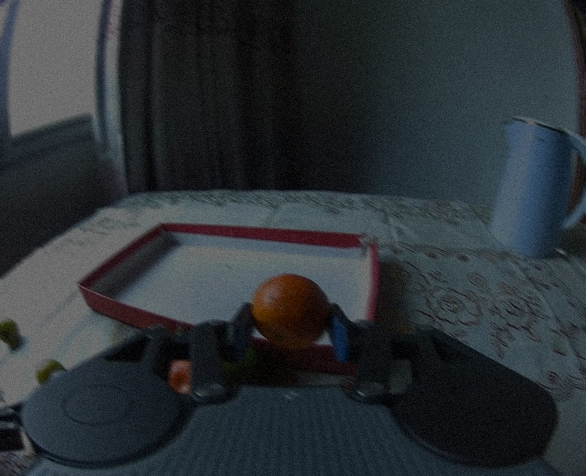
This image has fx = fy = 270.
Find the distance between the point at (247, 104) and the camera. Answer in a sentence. The estimated depth of the point at (247, 104) from the camera is 103.3 cm.
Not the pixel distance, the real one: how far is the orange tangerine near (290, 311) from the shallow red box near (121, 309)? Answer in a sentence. The direct distance between the orange tangerine near (290, 311) and the shallow red box near (121, 309) works out to 20.7 cm.
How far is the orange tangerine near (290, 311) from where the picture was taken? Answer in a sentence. In this image, the depth of the orange tangerine near (290, 311) is roughly 10.8 cm.
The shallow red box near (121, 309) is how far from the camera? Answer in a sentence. The estimated depth of the shallow red box near (121, 309) from the camera is 22.6 cm.
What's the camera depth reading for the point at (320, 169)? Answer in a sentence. From the look of it, the point at (320, 169) is 125.5 cm from the camera.
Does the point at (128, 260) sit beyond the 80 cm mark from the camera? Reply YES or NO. NO
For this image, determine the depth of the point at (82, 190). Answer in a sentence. Relative to the camera, the point at (82, 190) sits at a depth of 71.9 cm.
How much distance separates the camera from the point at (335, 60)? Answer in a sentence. The distance from the camera to the point at (335, 60) is 99.6 cm.
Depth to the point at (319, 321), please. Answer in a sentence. Looking through the camera, the point at (319, 321) is about 11.2 cm away.
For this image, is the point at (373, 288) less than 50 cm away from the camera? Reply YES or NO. YES
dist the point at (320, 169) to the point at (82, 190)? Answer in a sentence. The point at (320, 169) and the point at (82, 190) sit about 101.4 cm from each other.
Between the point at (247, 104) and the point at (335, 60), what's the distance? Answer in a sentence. As the crow flies, the point at (247, 104) to the point at (335, 60) is 44.1 cm.
